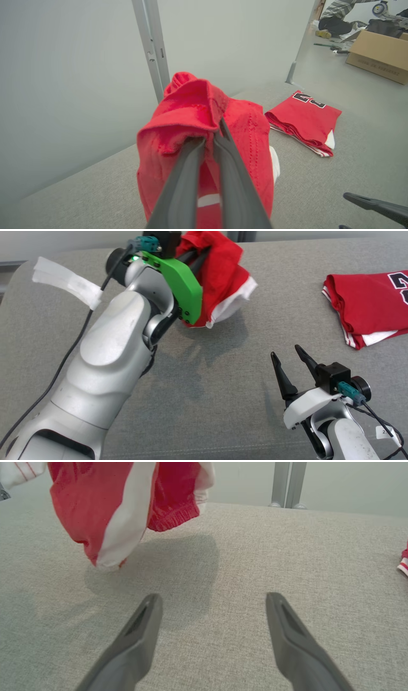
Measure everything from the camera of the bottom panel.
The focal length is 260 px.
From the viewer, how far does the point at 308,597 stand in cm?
25.4

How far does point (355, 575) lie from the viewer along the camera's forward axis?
27.6 centimetres

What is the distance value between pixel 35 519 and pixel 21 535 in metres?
0.051

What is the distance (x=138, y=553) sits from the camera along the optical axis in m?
0.327

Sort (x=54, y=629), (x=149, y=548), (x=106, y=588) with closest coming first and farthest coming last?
(x=54, y=629), (x=106, y=588), (x=149, y=548)

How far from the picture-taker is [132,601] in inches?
10.47

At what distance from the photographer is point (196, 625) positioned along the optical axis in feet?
0.780

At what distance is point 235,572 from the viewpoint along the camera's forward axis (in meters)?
0.288

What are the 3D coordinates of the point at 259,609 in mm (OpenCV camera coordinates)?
(52, 32, 246)

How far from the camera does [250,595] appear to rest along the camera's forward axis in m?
0.261

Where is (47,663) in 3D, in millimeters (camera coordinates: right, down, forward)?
(-137, 76, 223)

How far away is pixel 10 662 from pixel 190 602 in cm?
17.0

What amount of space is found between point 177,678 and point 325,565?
0.664 feet

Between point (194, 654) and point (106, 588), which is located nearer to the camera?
point (194, 654)

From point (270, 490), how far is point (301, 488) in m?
0.077

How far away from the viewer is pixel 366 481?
0.620 meters

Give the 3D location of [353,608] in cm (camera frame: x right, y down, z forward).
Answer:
(13.9, 3.0, 24.2)

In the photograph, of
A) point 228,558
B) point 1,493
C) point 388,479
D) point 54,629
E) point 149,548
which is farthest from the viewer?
point 1,493

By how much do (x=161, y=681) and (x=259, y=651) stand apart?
83mm

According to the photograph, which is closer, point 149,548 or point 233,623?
point 233,623

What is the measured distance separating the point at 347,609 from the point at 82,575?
11.13 inches

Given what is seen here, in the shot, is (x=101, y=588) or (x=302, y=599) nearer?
(x=302, y=599)

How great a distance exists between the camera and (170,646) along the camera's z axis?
224 mm
